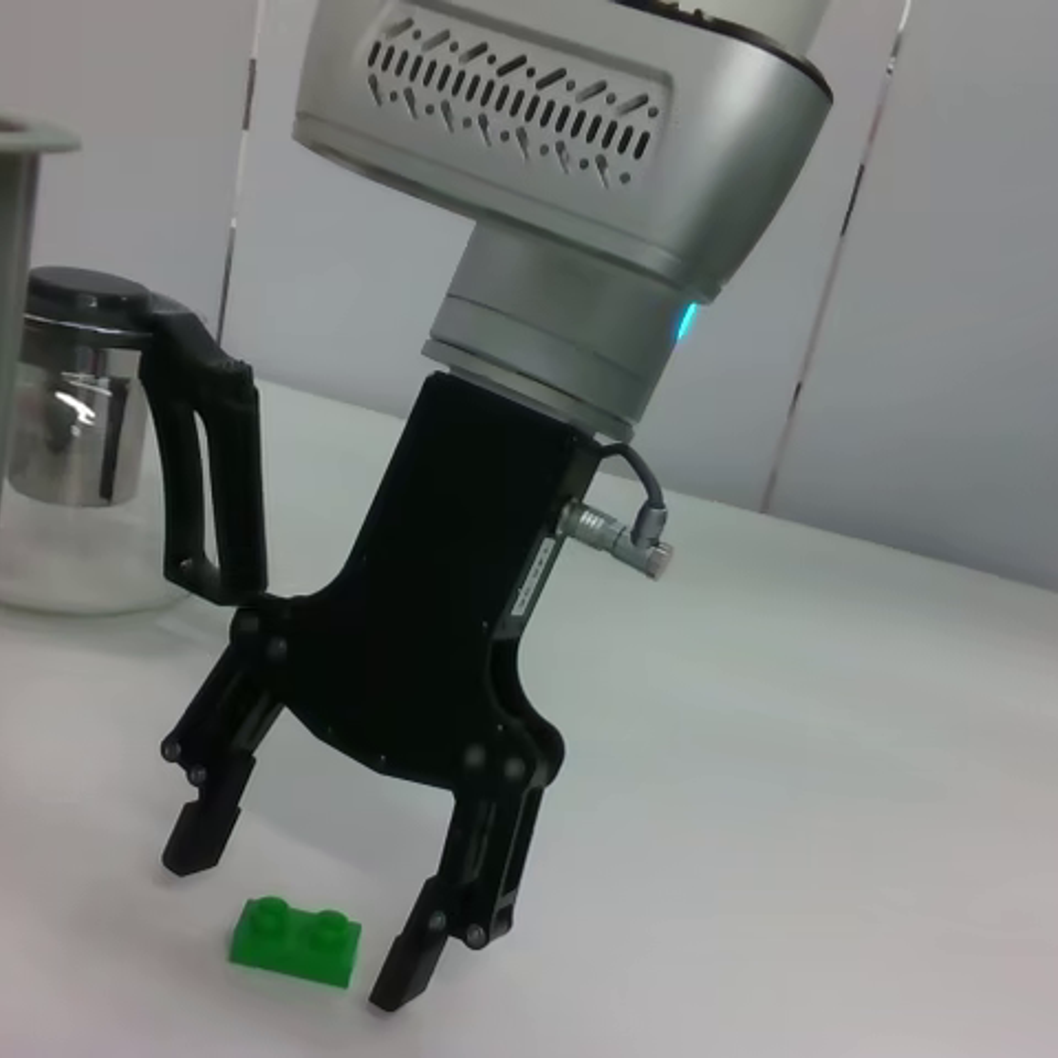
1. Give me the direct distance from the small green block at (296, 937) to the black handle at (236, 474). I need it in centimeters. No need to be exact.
about 19 centimetres
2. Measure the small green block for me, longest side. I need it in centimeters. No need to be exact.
about 3 centimetres
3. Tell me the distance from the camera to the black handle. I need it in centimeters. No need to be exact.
about 49 centimetres
